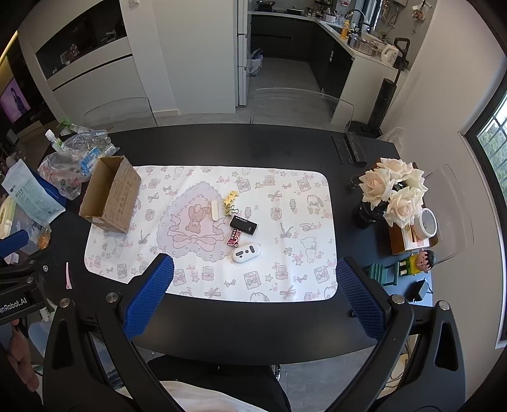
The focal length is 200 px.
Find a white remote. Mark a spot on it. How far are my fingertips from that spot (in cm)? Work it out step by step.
Where the fingertips would meet: at (255, 254), depth ~ 12.9 cm
White remote: at (249, 251), depth ~ 48.6 cm
Ahead = object depth - fingertip depth = 48.6 - 12.9 = 35.7 cm
Right of the fingertips ~ -1.4 cm
Down from the fingertips ~ 9.1 cm
Straight-line distance = sqrt(ahead**2 + right**2 + down**2) = sqrt(35.7**2 + (-1.4)**2 + 9.1**2) = 36.9 cm
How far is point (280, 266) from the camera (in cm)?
48.4
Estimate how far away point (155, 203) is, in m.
0.549
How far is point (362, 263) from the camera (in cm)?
48.9
